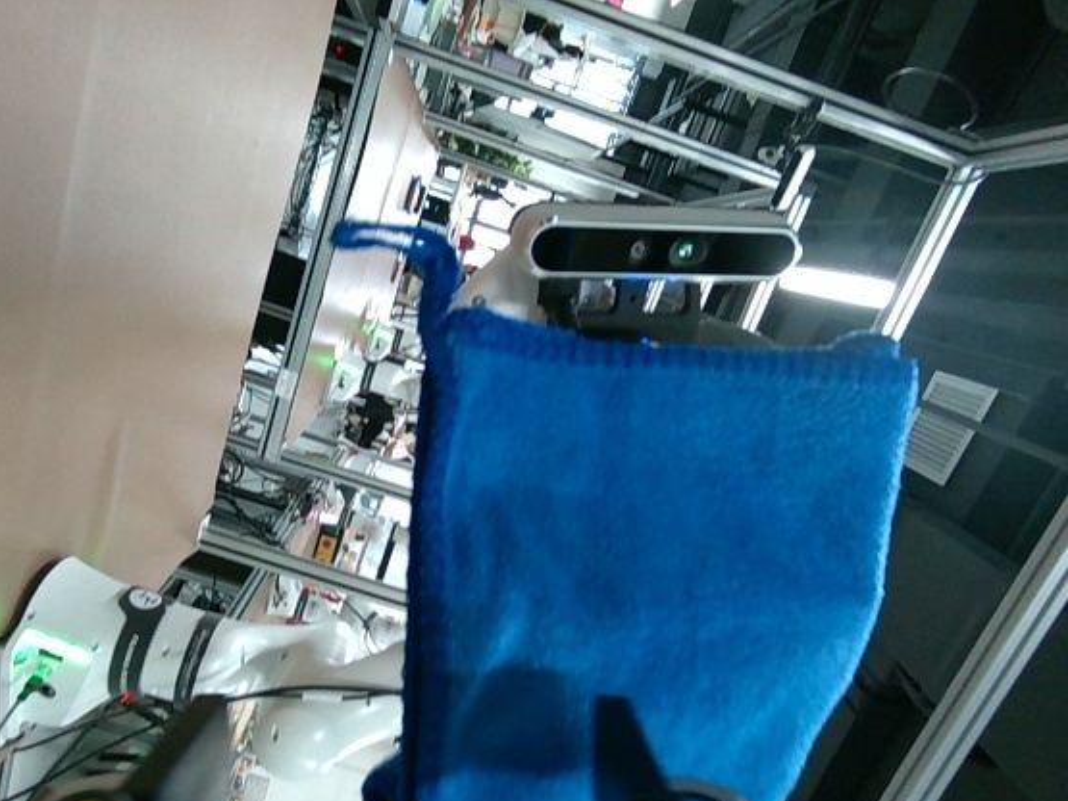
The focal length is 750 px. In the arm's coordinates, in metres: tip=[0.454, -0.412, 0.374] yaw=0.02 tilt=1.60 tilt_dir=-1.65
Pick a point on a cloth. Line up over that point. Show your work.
Cloth: pixel (651, 526)
Going straight down, the gripper lands at: (394, 746)
Error right in the picture ≈ 0.065 m
Error up in the picture ≈ 0.005 m
Picture right, in the arm's axes = (cos(yaw), sin(yaw)) = (cos(0.02), sin(0.02)) = (1.000, 0.020)
Picture up, in the arm's axes = (-sin(yaw), cos(yaw)) = (-0.020, 1.000)
Move = error right × picture right + error up × picture up = 0.065 × (1.000, 0.020) + 0.005 × (-0.020, 1.000) = (0.065, 0.006) m
Goal = tip + move = (0.454, -0.412) + (0.065, 0.006) = (0.519, -0.406) m
Distance to move = √(0.065² + 0.006²) = 0.065 m
Lined up before moving (within 0.02 m)? 0.065 ≥ 0.02, so no
